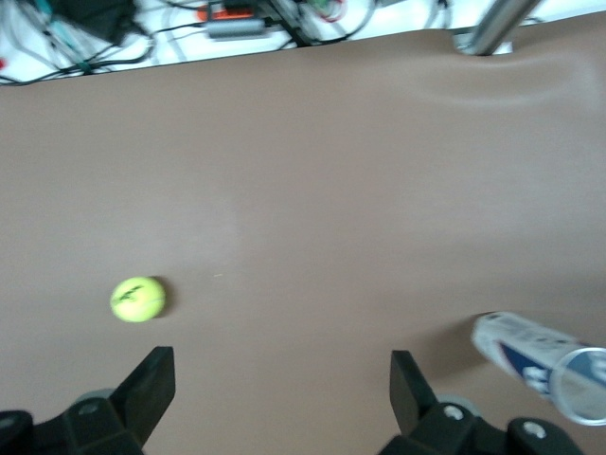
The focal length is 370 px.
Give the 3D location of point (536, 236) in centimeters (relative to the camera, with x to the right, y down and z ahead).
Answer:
(35.8, 0.8, 56.6)

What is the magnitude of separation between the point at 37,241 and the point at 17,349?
0.182m

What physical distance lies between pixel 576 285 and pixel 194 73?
2.274 feet

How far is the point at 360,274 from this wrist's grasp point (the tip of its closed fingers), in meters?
0.426

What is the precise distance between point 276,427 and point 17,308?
1.546 feet

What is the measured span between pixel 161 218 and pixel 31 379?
34.4cm

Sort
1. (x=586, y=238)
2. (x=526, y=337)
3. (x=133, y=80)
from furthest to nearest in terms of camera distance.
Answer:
(x=133, y=80) > (x=586, y=238) > (x=526, y=337)

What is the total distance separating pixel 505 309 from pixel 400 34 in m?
0.465

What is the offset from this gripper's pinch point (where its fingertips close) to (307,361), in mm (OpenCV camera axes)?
(12, 143, 415)

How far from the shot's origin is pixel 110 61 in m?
0.608

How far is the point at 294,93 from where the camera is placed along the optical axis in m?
0.592

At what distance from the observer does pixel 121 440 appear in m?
0.088

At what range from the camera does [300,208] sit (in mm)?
587

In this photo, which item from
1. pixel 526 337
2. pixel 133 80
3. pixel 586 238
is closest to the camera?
pixel 526 337

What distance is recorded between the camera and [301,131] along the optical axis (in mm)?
590

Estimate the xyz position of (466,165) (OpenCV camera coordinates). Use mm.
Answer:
(252, -104, 575)

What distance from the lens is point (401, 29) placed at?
585 millimetres

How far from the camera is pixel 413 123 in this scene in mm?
581

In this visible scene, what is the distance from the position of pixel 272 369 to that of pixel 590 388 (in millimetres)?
407

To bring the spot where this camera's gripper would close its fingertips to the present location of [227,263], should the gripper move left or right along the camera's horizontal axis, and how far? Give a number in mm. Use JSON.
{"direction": "left", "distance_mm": 115}

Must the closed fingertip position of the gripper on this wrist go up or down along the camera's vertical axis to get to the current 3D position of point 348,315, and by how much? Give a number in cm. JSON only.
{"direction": "down", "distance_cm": 6.9}

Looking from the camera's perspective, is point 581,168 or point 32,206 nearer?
point 581,168

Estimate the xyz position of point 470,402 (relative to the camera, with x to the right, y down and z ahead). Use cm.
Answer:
(25.4, 26.4, 56.4)

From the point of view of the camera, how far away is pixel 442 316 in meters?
0.570

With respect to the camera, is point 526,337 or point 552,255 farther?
point 552,255

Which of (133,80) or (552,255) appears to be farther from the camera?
(133,80)

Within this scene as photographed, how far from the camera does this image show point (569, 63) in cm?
57.0
